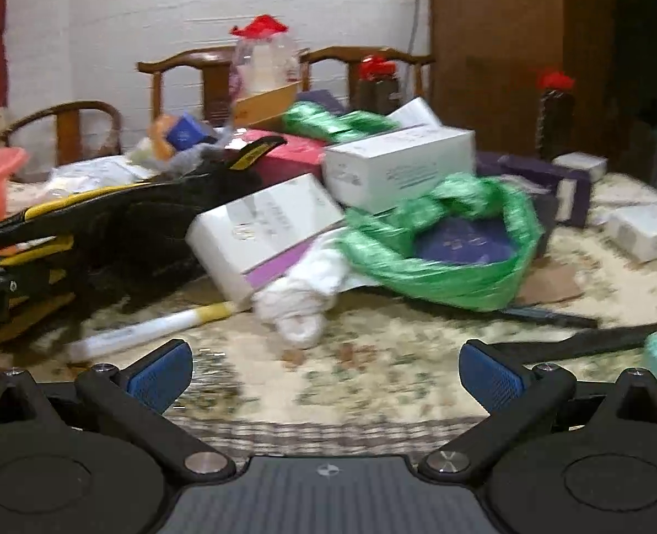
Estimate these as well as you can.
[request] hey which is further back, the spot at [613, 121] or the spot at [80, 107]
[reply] spot at [80, 107]
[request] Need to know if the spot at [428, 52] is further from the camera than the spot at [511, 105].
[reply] Yes
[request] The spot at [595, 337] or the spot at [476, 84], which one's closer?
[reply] spot at [595, 337]
